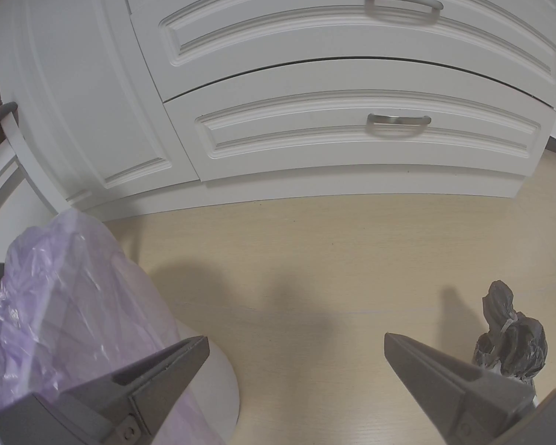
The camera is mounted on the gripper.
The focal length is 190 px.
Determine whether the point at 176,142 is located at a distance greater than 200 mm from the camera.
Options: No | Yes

Yes

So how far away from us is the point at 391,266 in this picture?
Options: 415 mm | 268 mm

268 mm

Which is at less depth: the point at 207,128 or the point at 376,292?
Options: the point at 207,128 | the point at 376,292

the point at 376,292

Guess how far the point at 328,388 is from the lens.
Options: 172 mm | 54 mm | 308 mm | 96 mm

172 mm

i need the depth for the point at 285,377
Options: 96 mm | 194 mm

194 mm

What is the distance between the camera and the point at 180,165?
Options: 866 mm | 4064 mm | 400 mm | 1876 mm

400 mm

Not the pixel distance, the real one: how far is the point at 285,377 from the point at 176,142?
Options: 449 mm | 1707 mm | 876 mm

449 mm

